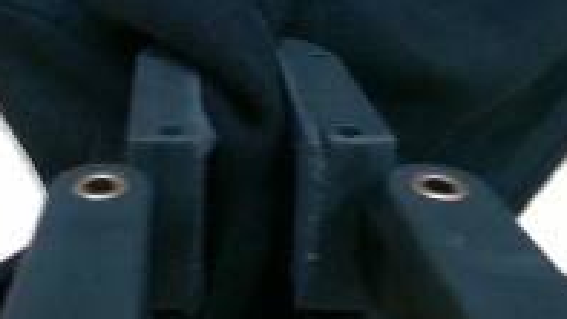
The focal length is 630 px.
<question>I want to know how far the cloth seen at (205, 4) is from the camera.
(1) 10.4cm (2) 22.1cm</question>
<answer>(1) 10.4cm</answer>
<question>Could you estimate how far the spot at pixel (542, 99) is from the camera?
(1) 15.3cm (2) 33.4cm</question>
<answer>(1) 15.3cm</answer>
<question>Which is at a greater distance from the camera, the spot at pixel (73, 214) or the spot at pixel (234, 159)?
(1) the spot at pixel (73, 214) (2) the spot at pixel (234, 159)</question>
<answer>(2) the spot at pixel (234, 159)</answer>
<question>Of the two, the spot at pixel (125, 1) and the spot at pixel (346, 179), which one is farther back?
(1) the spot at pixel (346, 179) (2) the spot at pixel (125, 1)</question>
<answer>(2) the spot at pixel (125, 1)</answer>
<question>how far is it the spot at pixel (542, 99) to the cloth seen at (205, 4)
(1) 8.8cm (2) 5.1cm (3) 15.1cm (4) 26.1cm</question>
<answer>(1) 8.8cm</answer>
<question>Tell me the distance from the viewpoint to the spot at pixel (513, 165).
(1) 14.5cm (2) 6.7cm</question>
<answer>(1) 14.5cm</answer>
